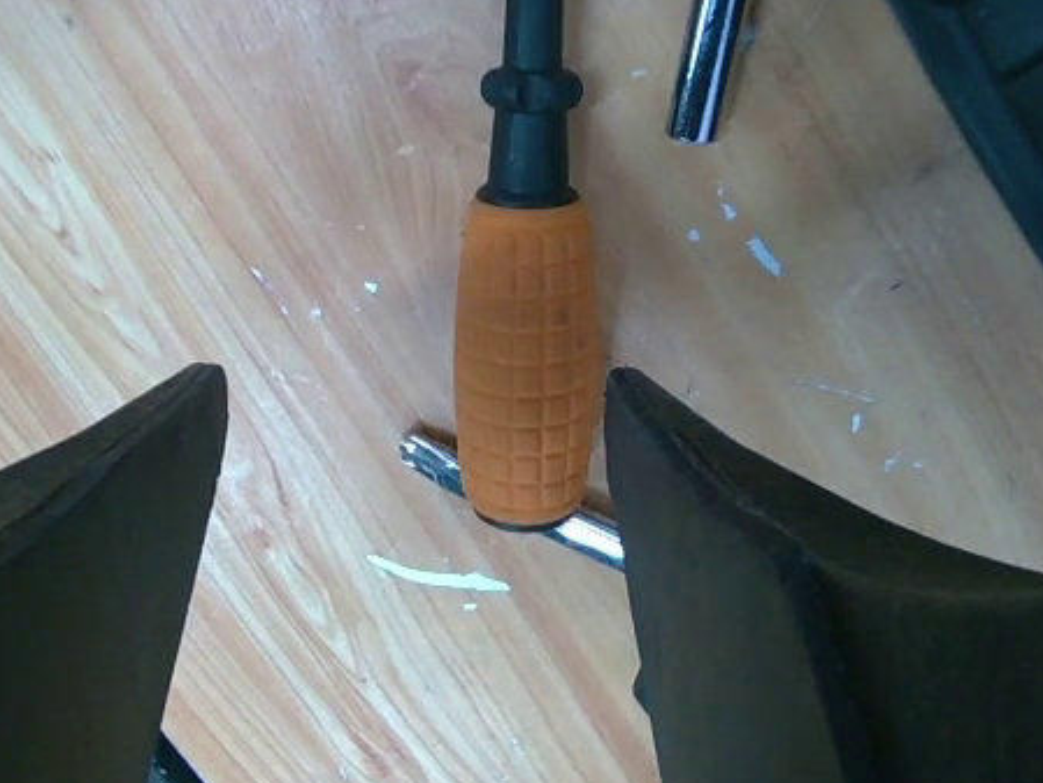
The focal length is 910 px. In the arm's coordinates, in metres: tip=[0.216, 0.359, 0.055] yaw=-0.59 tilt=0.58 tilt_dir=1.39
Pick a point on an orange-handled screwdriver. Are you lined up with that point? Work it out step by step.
Orange-handled screwdriver: pixel (528, 345)
Going straight down, the gripper lands at: (444, 340)
Error right in the picture ≈ 0.016 m
Error up in the picture ≈ 0.003 m
Picture right, in the arm's axes = (cos(yaw), sin(yaw)) = (cos(-0.59), sin(-0.59)) = (0.831, -0.556)
Picture up, in the arm's axes = (-sin(yaw), cos(yaw)) = (0.556, 0.831)
Move = error right * picture right + error up * picture up = 0.016 * (0.831, -0.556) + 0.003 * (0.556, 0.831) = (0.015, -0.006) m
Goal = tip + move = (0.216, 0.359) + (0.015, -0.006) = (0.231, 0.353) m
Distance to move = sqrt(0.015^2 + (-0.006)^2) = 0.016 m
Lined up (within 0.02 m)? 0.016 < 0.02, so yes
